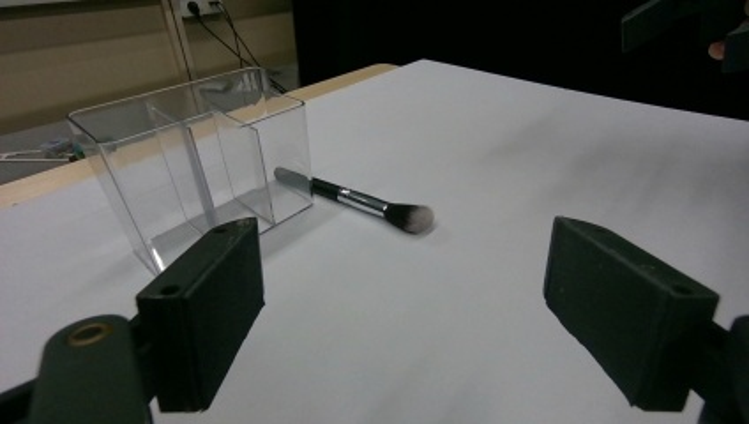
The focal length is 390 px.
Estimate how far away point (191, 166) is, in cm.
22.2
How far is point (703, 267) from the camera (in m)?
0.265
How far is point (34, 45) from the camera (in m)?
1.240
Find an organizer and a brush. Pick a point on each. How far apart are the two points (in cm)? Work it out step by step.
Organizer: pixel (186, 145), depth ≈ 21.4 cm
Brush: pixel (408, 216), depth ≈ 28.5 cm
Difference across the image ≈ 13.7 cm
Depth difference = 28.5 − 21.4 = 7.1 cm
Straight-line distance = √(difference across the image² + depth difference²) = √(13.7² + 7.1²) = 15.4 cm
